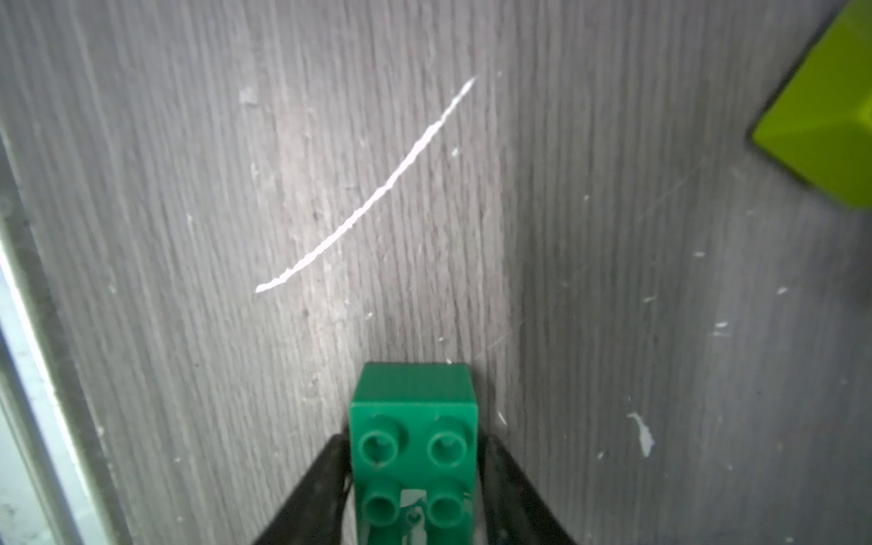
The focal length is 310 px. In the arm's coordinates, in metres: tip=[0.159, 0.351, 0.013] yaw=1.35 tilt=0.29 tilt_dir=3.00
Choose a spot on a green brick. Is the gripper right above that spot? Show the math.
Green brick: at (413, 401)
Spot straight below the gripper: (422, 449)
Offset right in the image ~ -0.002 m
Offset up in the image ~ 0.025 m
Image right, in the arm's axes = (cos(yaw), sin(yaw)) = (cos(1.35), sin(1.35)) = (0.219, 0.976)
Image up, in the arm's axes = (-sin(yaw), cos(yaw)) = (-0.976, 0.219)
Move = offset right * image right + offset up * image up = -0.002 * (0.219, 0.976) + 0.025 * (-0.976, 0.219) = (-0.025, 0.004) m
New position = tip + move = (0.159, 0.351) + (-0.025, 0.004) = (0.134, 0.355) m
Distance to move = sqrt((-0.025)**2 + 0.004**2) = 0.025 m
Lined up (within 0.02 m)? 0.025 >= 0.02, so no
